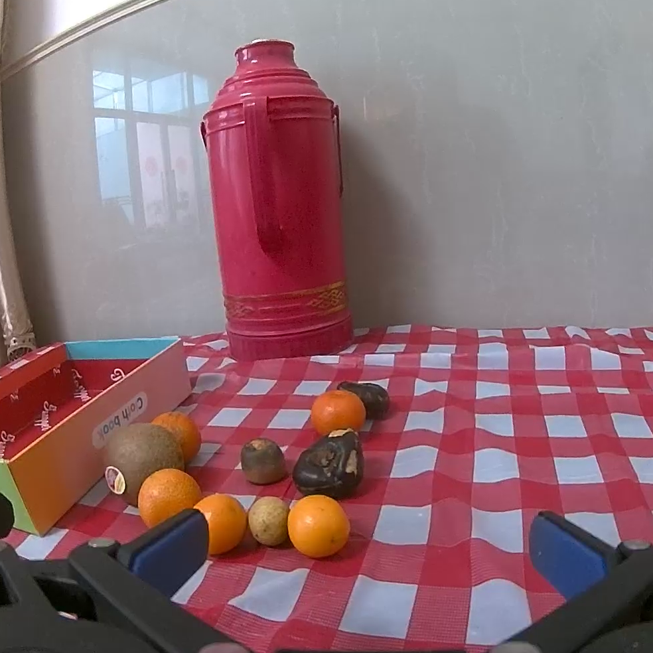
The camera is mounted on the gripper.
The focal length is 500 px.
(1) Versus the small tan fruit located at x=269, y=520, is the big brown kiwi located at x=144, y=462 further right or further left in the image?
Solution: left
(2) Is the small kiwi located at x=263, y=460 narrow enough to fit between gripper fingers that open to 20 mm?
Solution: no
(3) Which way must the big brown kiwi located at x=144, y=462 move to reach the small kiwi located at x=263, y=460, left or right?
Solution: right
(4) Moving the empty colourful cardboard box located at x=46, y=472 horizontally to reach the dark wrinkled fruit located at x=330, y=464: right or left?
Solution: right
(5) Assuming the empty colourful cardboard box located at x=46, y=472 stays put, should the tall red thermos be carried down or up in the picture to reach it?
Solution: down
